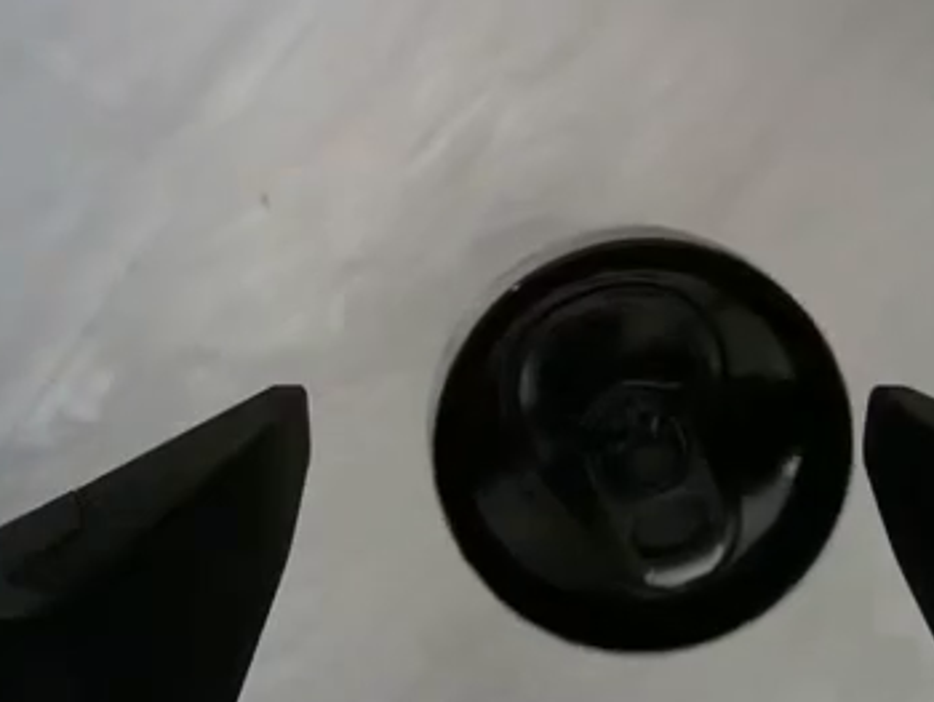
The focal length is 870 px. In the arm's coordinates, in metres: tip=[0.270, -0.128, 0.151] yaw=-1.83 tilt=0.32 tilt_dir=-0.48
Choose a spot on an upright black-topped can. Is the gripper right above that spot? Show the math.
Upright black-topped can: at (641, 444)
Going straight down, the gripper lands at: (579, 417)
Offset right in the image ≈ 0.008 m
Offset up in the image ≈ -0.004 m
Image right, in the arm's axes = (cos(yaw), sin(yaw)) = (cos(-1.83), sin(-1.83)) = (-0.256, -0.967)
Image up, in the arm's axes = (-sin(yaw), cos(yaw)) = (0.967, -0.256)
Move = offset right × image right + offset up × image up = 0.008 × (-0.256, -0.967) + (-0.004) × (0.967, -0.256) = (-0.006, -0.007) m
Target = tip + move = (0.270, -0.128) + (-0.006, -0.007) = (0.264, -0.135) m
Distance to move = √((-0.006)² + (-0.007)²) = 0.009 m
Lined up (within 0.02 m)? 0.009 < 0.02, so yes
